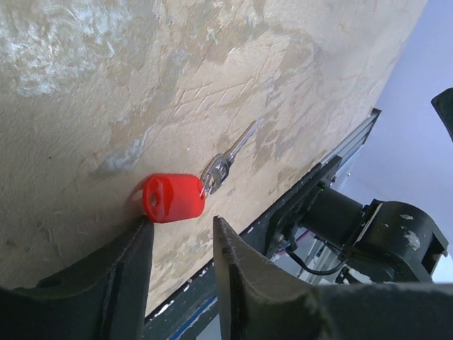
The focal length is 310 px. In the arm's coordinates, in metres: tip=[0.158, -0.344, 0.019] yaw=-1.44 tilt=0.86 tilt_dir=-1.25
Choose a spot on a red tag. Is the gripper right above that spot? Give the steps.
Red tag: pixel (174, 197)
Where the gripper would land: (177, 219)
Gap right in the picture: about 0.000 m
Gap up in the picture: about 0.013 m
Picture right, in the arm's axes = (cos(yaw), sin(yaw)) = (cos(-1.44), sin(-1.44)) = (0.130, -0.991)
Picture up, in the arm's axes = (-sin(yaw), cos(yaw)) = (0.991, 0.130)
Move = gap right * picture right + gap up * picture up = 0.000 * (0.130, -0.991) + 0.013 * (0.991, 0.130) = (0.013, 0.002) m
Target = tip + move = (0.158, -0.344) + (0.013, 0.002) = (0.171, -0.342) m
Distance to move = sqrt(0.013^2 + 0.002^2) = 0.013 m
Lined up (within 0.02 m)? 0.013 < 0.02, so yes
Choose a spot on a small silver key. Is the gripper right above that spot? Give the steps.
Small silver key: pixel (215, 173)
Where the gripper would land: (177, 219)
Gap right in the picture: about 0.043 m
Gap up in the picture: about -0.005 m, ignoring height (the point only appears above the landing spot because of the viewpoint)
Picture right, in the arm's axes = (cos(yaw), sin(yaw)) = (cos(-1.44), sin(-1.44)) = (0.130, -0.991)
Picture up, in the arm's axes = (-sin(yaw), cos(yaw)) = (0.991, 0.130)
Move = gap right * picture right + gap up * picture up = 0.043 * (0.130, -0.991) + (-0.005) * (0.991, 0.130) = (0.001, -0.043) m
Target = tip + move = (0.158, -0.344) + (0.001, -0.043) = (0.159, -0.387) m
Distance to move = sqrt(0.001^2 + (-0.043)^2) = 0.043 m
Lined up (within 0.02 m)? 0.043 >= 0.02, so no
